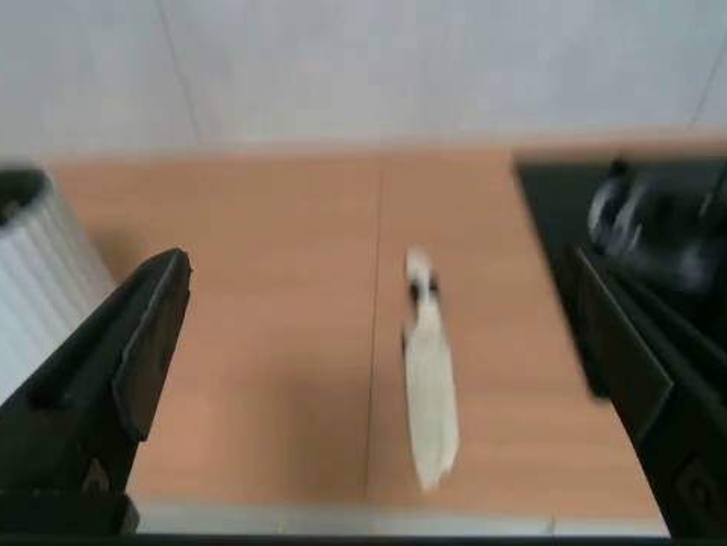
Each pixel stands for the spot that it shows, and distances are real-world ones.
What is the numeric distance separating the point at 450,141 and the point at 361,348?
456 mm

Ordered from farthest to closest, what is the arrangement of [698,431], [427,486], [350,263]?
[350,263] > [427,486] > [698,431]

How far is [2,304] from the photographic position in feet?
1.103

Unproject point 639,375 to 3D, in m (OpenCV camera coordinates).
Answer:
(0.051, 0.019, 0.093)

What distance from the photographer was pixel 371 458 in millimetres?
412

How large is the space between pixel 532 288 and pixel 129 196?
1.958ft

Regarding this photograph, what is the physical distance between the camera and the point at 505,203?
2.213ft

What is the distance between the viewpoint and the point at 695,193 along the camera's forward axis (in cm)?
62.5

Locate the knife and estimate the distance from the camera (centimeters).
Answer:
[427,378], 45.4 centimeters

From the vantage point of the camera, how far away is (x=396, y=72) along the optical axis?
29.42 inches

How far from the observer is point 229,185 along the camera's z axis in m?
0.744

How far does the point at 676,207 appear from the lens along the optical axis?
1.970 feet

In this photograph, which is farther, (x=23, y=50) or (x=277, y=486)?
(x=23, y=50)

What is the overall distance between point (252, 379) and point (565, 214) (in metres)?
0.441

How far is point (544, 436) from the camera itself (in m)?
0.420

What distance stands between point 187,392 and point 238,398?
53 millimetres

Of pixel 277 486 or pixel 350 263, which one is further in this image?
pixel 350 263

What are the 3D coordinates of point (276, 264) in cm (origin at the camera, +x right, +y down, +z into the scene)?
(-10.8, -1.0, 60.7)
